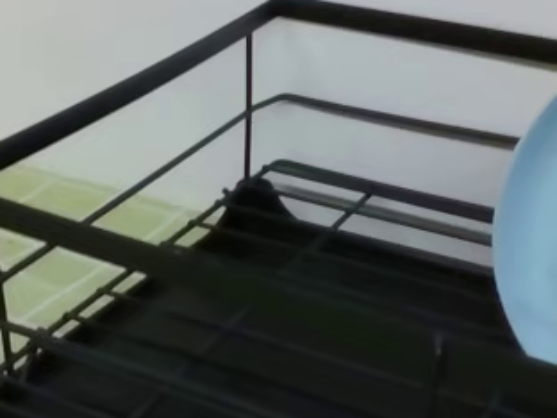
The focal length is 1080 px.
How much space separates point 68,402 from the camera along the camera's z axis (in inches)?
18.64

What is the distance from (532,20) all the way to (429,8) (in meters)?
0.05

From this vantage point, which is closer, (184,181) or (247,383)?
(247,383)

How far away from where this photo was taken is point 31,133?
1.449 ft

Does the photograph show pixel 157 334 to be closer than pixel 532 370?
No

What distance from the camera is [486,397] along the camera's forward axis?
1.669 ft

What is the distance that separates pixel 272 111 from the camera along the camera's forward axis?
662 mm

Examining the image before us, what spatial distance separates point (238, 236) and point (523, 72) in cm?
17.6

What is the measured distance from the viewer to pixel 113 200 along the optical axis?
0.64 m

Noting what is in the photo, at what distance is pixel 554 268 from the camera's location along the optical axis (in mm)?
477

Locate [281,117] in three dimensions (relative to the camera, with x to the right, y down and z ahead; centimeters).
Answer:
(0.1, -5.4, 66.1)

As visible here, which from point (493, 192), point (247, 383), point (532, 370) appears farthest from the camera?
point (493, 192)

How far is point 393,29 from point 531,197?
0.547 feet

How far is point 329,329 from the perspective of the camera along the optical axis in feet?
1.09

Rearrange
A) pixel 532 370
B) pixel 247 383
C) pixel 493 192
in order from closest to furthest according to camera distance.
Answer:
pixel 532 370 → pixel 247 383 → pixel 493 192

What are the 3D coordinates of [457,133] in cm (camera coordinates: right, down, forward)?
(9.7, -4.0, 62.0)

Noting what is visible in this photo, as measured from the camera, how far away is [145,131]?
701 millimetres

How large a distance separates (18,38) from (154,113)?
10.5 cm

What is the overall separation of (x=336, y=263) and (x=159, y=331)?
123mm

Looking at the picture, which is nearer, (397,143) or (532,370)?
(532,370)

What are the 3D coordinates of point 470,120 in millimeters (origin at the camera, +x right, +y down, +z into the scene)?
(103, -47, 616)

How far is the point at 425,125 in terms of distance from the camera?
0.63 meters

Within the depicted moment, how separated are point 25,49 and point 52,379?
29.1cm
